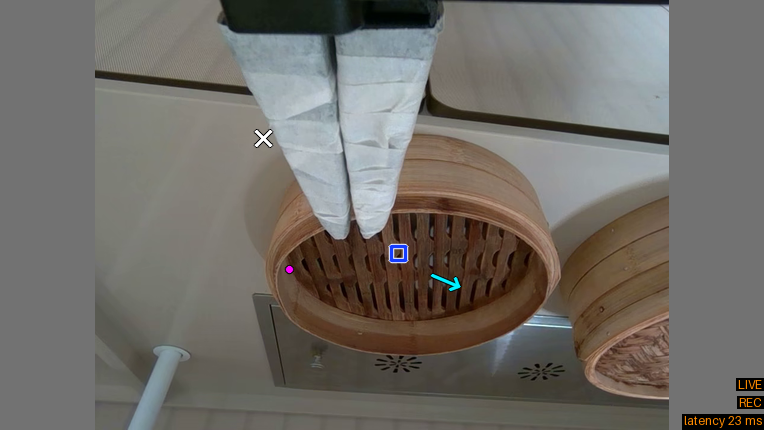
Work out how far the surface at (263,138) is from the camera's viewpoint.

around 35.1 centimeters

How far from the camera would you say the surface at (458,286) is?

around 46.5 centimeters

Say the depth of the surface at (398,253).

around 41.5 centimeters

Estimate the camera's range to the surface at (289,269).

around 42.3 centimeters

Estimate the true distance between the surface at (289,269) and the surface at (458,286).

around 19.9 centimeters

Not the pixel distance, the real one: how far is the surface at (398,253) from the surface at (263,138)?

around 17.8 centimeters

